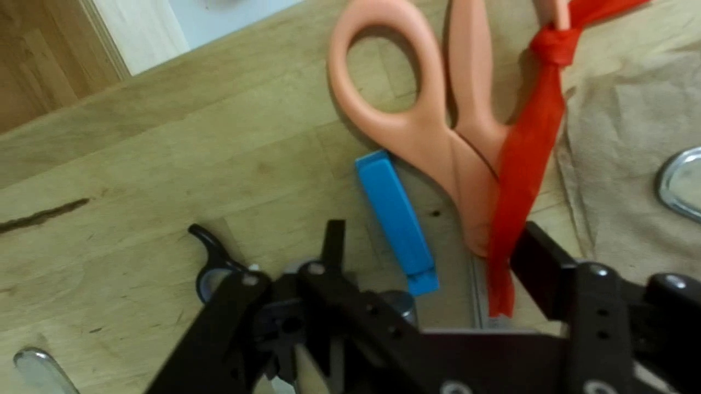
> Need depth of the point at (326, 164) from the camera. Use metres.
About 0.169 metres.
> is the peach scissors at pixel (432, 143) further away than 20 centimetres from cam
no
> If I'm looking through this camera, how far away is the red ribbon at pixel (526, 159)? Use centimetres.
14.6 centimetres from the camera.
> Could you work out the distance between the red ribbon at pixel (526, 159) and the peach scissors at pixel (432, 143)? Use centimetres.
roughly 3.4 centimetres
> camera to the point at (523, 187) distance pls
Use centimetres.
14.9 centimetres, roughly.
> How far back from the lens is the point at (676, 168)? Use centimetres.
Maybe 15.1 centimetres.
